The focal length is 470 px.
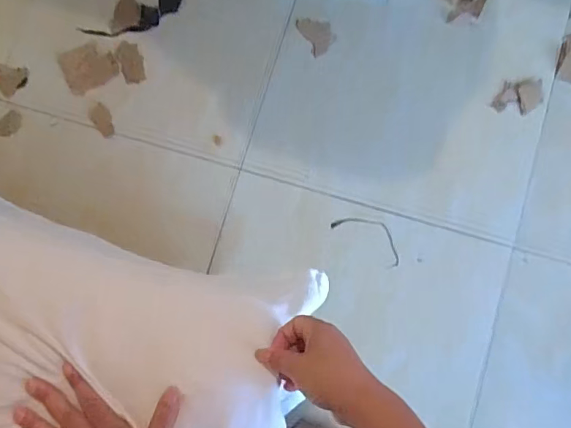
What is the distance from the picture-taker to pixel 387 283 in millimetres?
948

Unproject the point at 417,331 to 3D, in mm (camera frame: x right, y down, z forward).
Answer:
(258, 231, 930)

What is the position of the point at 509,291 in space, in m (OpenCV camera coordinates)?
(0.432, 0.148, 0.919)

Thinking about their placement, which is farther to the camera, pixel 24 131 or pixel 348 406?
pixel 24 131

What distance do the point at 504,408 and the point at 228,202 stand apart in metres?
0.660

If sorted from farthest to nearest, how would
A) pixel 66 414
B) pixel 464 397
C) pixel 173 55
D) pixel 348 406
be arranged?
1. pixel 173 55
2. pixel 464 397
3. pixel 66 414
4. pixel 348 406

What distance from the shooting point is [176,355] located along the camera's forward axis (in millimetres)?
469

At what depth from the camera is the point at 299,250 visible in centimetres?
97.3

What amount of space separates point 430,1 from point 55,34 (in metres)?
0.779

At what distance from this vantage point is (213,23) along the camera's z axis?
3.310ft

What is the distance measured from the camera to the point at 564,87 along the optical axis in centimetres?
93.4

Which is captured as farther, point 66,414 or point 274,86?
point 274,86

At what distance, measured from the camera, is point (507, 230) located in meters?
0.919

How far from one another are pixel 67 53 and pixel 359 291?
78.3 cm

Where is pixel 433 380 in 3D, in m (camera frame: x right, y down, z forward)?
(0.286, 0.322, 0.916)

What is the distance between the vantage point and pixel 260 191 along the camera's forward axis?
0.975 m

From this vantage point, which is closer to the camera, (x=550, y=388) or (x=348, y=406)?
(x=348, y=406)

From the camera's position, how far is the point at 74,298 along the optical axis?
475mm

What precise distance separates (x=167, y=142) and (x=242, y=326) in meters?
0.596

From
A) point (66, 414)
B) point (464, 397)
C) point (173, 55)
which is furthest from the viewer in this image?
point (173, 55)

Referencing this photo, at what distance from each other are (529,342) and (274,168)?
0.601 meters

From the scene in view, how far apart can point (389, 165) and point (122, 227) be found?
0.553 m

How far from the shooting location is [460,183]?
94.9 centimetres
